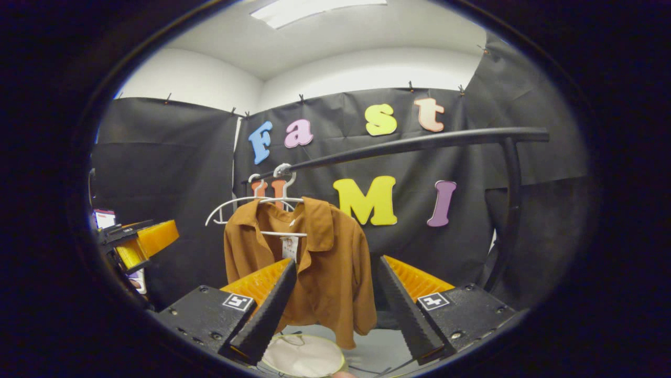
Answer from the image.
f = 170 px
### Which is nearest the camera out of the surface at <416, 302> and the surface at <325, 72>? Use a full sentence.
Between the surface at <416, 302> and the surface at <325, 72>, the one closer to the camera is the surface at <416, 302>.

### What's the camera's distance to the surface at <382, 163>? No need to be exact. Use a full sentence.
From the lens, the surface at <382, 163> is about 97 cm away.

### Along the viewing direction, how far away is the surface at <261, 300>? No need to be exact. Use a full sentence.
The picture puts the surface at <261, 300> at a depth of 7 cm.

### Measure how far the surface at <382, 163> and the surface at <289, 115> are from each other. No need to be exact. Reply in plain English.
Straight-line distance, the surface at <382, 163> to the surface at <289, 115>: 82 cm.

### Camera-to-surface at <289, 115> range? No need to be exact. Use a full sentence.
Measured from the camera, the surface at <289, 115> is 114 cm away.

### the surface at <285, 106> further than 300 cm from cam
Answer yes or no.
No

### Tell me how far into the scene the surface at <360, 115> sits, measured from the camera. No need to be exact. Use a full sentence.
From the lens, the surface at <360, 115> is about 103 cm away.

